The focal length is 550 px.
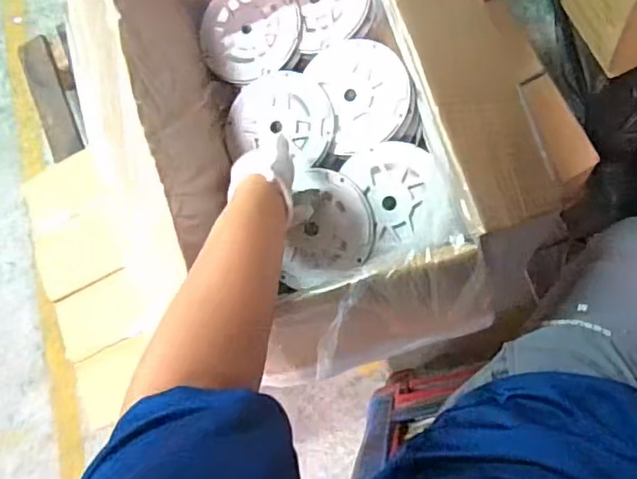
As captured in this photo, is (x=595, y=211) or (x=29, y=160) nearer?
(x=595, y=211)

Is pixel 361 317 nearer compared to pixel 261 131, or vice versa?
pixel 361 317

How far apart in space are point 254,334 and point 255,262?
0.059 meters

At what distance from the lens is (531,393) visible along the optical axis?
46.4 centimetres

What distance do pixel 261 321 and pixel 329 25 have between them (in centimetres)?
40.1

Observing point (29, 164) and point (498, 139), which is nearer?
point (498, 139)

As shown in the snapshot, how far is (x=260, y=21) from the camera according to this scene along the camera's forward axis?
27.21 inches

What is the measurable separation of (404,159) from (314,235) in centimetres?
13.5

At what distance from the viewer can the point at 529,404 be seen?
1.507 ft

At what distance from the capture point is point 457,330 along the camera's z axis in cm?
51.0

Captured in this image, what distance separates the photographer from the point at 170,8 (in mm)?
673

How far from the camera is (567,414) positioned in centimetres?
45.0

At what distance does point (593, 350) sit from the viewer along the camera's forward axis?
483mm

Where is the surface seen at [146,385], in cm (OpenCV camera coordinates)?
(-11.3, 9.6, 38.5)

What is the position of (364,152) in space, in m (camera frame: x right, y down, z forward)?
(0.054, -0.101, 0.631)

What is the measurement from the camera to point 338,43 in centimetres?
65.9

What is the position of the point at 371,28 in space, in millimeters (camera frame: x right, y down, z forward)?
(67, -262, 669)

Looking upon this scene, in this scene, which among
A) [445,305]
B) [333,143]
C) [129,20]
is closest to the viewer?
[445,305]

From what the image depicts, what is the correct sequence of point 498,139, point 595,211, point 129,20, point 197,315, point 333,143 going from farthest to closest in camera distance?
point 595,211 → point 498,139 → point 333,143 → point 129,20 → point 197,315

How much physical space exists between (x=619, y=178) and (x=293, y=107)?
0.812 m

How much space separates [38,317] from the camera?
4.852 ft

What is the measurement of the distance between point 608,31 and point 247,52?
1.376ft

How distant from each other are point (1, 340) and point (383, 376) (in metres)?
1.010
